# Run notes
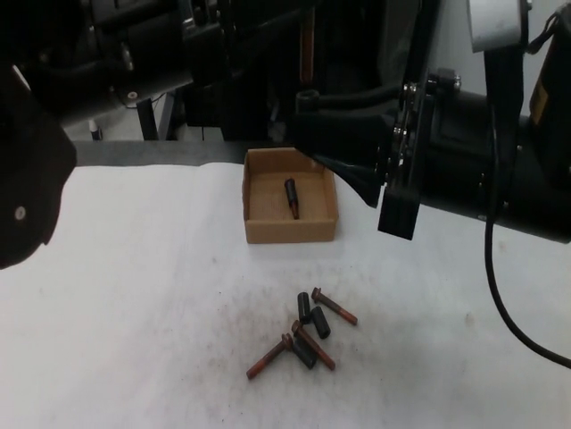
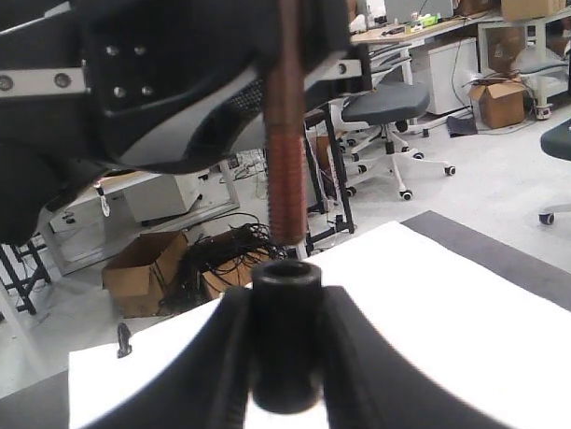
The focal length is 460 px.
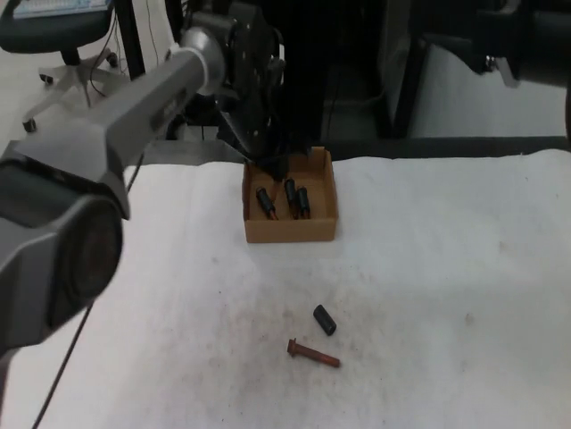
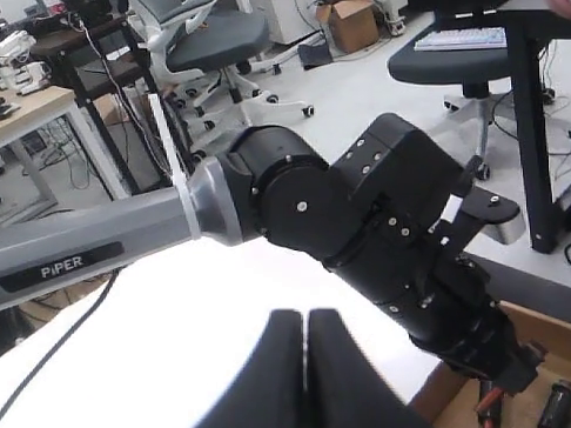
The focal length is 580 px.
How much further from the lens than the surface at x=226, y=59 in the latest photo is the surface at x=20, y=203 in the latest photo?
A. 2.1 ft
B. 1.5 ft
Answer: B
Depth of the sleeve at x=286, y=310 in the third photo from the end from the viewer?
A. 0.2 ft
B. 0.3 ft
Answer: B
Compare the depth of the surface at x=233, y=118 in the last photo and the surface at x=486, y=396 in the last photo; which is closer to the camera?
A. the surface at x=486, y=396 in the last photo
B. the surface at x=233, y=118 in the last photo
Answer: A
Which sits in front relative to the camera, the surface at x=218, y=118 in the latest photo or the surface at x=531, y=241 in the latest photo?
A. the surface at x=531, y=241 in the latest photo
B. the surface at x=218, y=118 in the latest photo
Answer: A
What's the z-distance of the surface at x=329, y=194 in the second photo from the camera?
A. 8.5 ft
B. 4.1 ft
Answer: A
